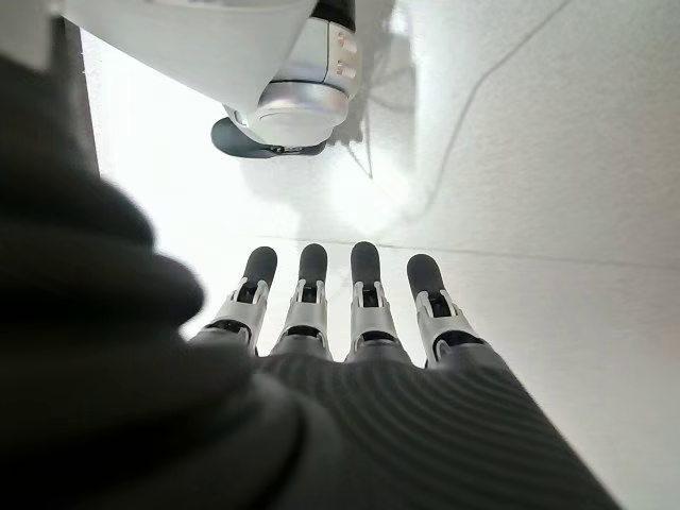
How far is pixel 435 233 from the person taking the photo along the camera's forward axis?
579 millimetres

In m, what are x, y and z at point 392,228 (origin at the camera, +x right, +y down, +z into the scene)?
(0.132, -0.011, 0.584)

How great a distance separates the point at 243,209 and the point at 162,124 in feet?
0.656

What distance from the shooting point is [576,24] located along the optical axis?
49.2cm

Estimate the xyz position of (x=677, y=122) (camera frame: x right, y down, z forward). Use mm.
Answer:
(531, -166, 502)

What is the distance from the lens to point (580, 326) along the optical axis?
592mm

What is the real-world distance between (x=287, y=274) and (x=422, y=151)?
1.051 feet

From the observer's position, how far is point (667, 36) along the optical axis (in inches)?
18.84

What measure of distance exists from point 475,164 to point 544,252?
0.191 metres

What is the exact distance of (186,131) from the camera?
584 millimetres

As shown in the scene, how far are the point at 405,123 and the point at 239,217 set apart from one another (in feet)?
1.075

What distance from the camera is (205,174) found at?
0.597 metres

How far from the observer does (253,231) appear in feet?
2.000

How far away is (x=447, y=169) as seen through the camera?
1.814ft

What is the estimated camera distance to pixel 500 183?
21.64 inches

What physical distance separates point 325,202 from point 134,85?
38.0 cm

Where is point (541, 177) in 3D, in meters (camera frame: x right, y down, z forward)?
(0.356, -0.091, 0.541)

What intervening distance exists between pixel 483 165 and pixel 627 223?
0.799 feet
